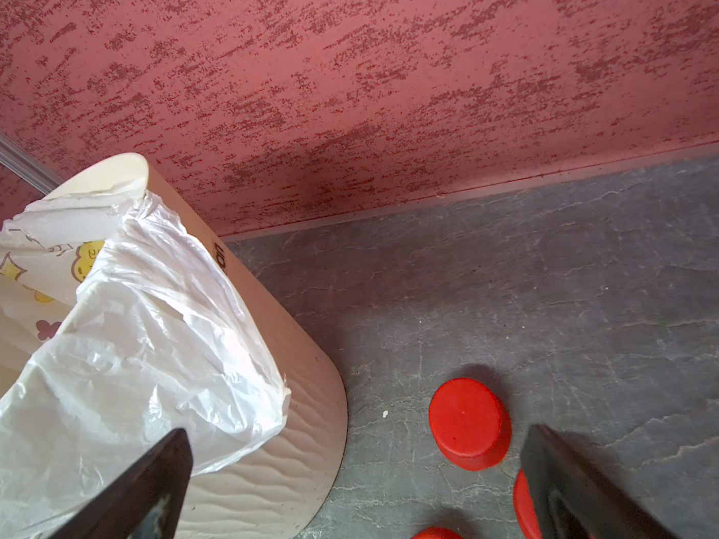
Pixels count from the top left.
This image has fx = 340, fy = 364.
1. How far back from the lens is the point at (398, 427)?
Around 36.1 cm.
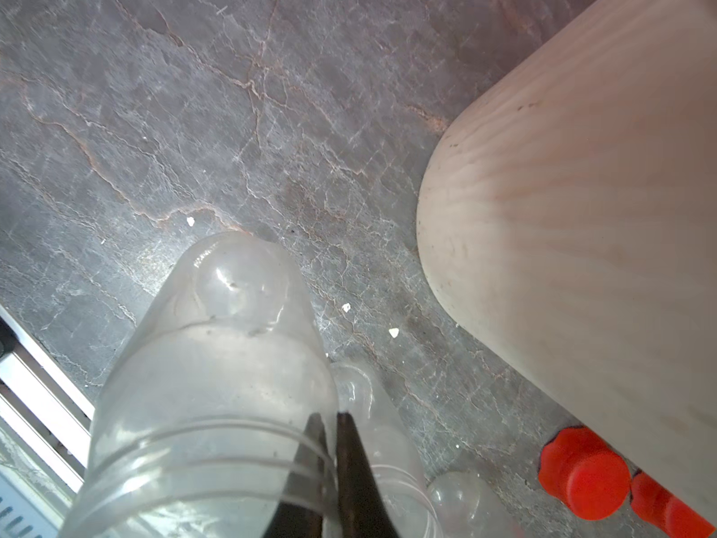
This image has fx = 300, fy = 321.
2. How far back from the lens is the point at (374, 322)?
Around 27.0 cm.
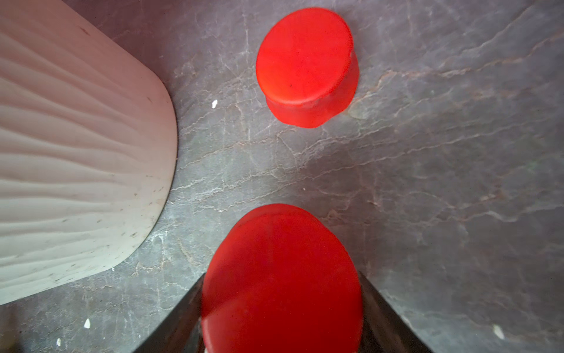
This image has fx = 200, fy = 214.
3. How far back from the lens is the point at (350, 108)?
Around 14.1 cm.
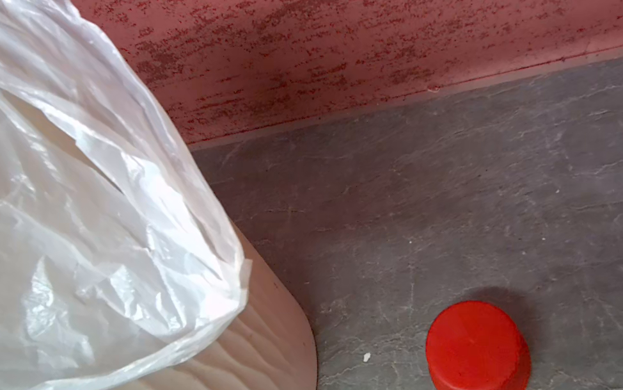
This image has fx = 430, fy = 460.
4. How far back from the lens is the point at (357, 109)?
Around 53.0 cm.
